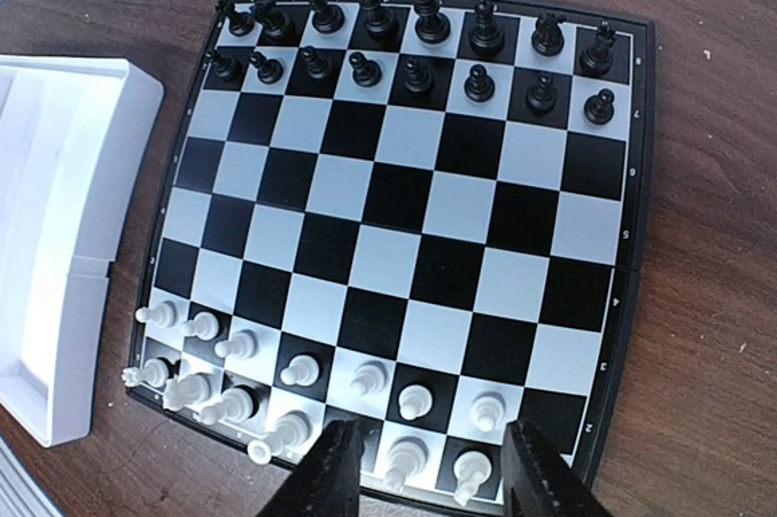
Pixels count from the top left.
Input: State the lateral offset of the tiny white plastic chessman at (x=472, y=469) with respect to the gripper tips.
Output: Right 2.1 cm
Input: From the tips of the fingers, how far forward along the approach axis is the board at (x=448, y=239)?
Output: Approx. 13.1 cm
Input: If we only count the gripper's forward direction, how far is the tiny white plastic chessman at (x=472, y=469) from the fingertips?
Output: Approx. 5.9 cm
